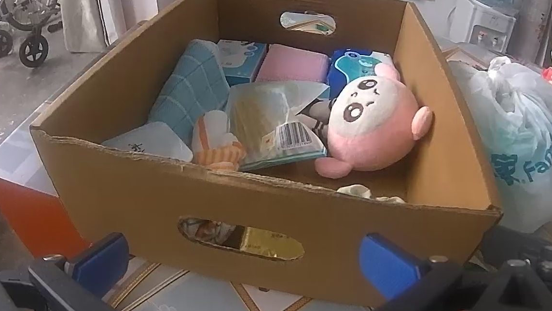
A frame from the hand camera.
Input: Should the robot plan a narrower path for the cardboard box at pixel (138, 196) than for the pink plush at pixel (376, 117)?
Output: no
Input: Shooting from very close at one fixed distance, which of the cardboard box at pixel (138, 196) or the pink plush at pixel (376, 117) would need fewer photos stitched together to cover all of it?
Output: the pink plush
